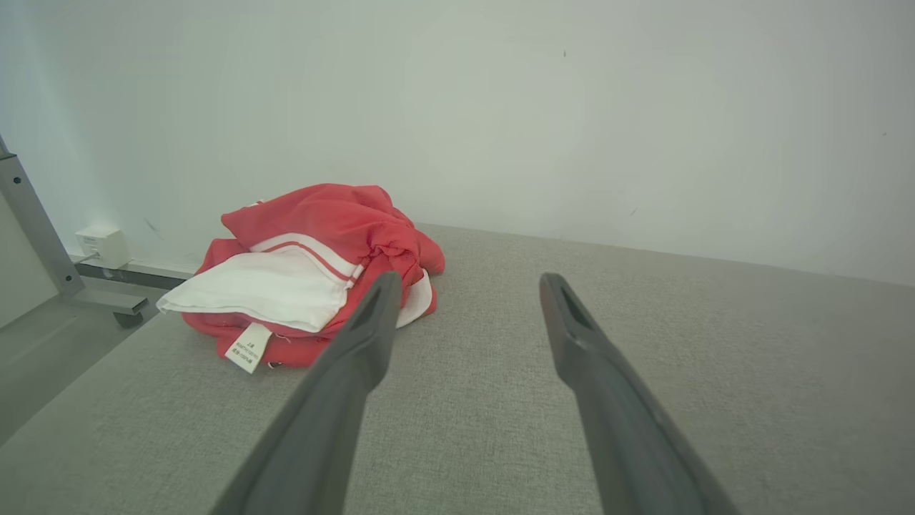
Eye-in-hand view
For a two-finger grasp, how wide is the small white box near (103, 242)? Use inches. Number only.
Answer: 4.0
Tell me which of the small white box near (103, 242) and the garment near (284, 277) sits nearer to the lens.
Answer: garment
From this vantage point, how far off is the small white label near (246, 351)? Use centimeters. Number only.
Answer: 23.9
